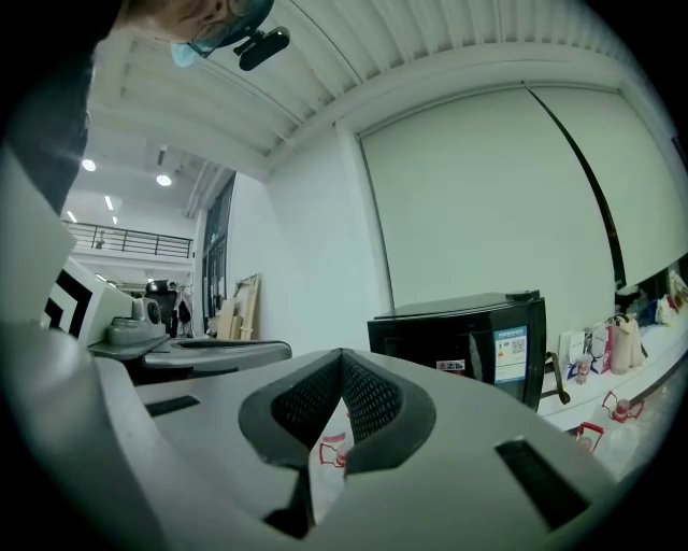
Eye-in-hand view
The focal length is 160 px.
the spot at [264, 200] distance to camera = 185 cm
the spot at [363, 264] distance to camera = 106 cm
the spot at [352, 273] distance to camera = 111 cm
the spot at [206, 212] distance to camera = 439 cm
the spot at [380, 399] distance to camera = 7 cm
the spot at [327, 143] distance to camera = 137 cm
